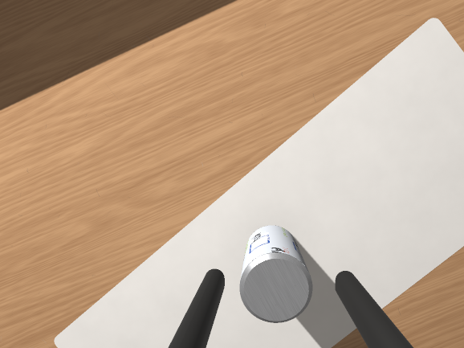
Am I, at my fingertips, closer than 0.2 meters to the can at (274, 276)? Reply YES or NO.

YES.

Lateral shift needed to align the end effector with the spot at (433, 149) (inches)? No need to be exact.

Right: 8 inches.

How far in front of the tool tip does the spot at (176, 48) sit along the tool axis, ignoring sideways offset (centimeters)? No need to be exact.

Around 22 centimeters.

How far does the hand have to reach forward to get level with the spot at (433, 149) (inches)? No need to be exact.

Around 9 inches.

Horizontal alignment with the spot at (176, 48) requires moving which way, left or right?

Left.

